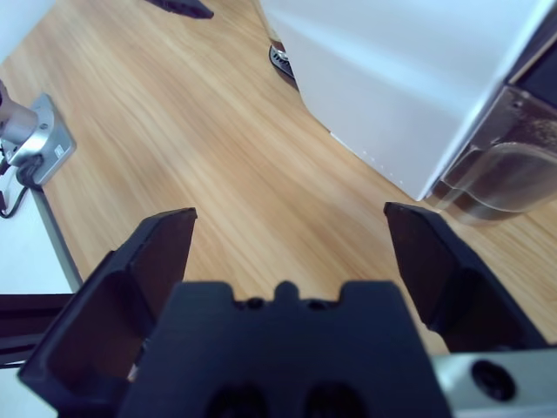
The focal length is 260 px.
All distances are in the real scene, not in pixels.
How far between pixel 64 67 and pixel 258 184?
20.42 inches

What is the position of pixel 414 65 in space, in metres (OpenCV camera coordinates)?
(0.066, -0.080, 0.131)

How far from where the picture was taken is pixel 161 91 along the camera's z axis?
40.1cm

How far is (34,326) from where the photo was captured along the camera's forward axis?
200 mm

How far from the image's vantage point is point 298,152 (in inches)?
12.19

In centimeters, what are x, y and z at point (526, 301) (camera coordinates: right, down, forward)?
(20.7, 6.9, 21.7)

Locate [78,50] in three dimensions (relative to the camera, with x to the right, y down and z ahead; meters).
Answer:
(-0.412, -0.339, 0.498)

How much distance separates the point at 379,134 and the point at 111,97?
45.2 centimetres

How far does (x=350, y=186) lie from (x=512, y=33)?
0.648 ft

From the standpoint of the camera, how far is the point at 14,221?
44.4 centimetres

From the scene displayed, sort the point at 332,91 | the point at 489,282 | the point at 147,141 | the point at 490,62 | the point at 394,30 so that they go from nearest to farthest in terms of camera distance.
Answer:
the point at 489,282 → the point at 490,62 → the point at 394,30 → the point at 332,91 → the point at 147,141

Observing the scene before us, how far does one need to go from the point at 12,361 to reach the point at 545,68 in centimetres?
38.3

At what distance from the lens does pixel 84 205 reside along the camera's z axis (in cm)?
39.5

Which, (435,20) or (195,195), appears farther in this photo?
(195,195)

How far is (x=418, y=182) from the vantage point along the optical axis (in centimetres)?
22.3

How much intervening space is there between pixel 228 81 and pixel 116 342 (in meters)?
0.376

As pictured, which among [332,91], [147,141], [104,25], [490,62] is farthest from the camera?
[104,25]

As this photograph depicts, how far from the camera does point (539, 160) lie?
120 mm

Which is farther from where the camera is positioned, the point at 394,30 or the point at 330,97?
the point at 330,97

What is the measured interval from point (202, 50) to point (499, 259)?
0.467 meters

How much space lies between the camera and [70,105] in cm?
46.4

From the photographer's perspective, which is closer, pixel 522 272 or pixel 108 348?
pixel 108 348

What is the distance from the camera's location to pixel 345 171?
28.8cm
